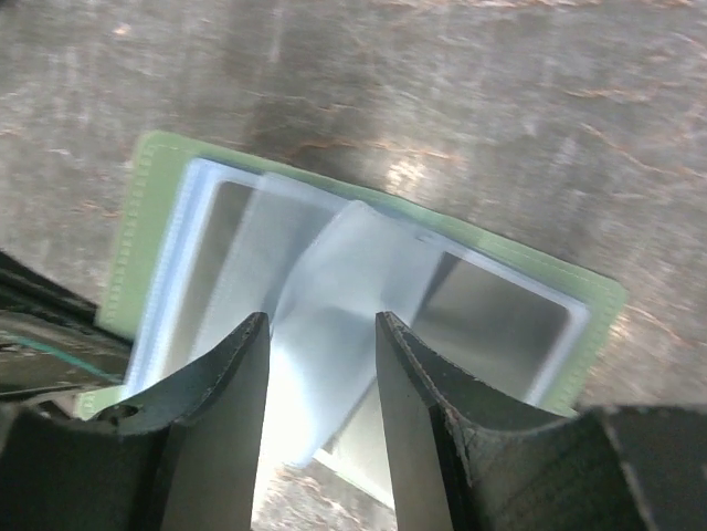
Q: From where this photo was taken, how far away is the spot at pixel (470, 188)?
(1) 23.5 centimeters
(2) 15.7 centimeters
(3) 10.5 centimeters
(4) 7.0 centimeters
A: 2
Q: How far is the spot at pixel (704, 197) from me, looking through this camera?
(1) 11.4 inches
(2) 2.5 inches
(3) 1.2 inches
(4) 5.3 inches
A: 4
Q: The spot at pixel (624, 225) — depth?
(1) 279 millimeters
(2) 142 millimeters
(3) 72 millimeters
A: 2
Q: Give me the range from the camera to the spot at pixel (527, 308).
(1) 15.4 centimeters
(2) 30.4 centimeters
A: 1
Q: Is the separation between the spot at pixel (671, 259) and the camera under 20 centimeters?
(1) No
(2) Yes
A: 2
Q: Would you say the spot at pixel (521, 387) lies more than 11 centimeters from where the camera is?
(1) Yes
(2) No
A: 1
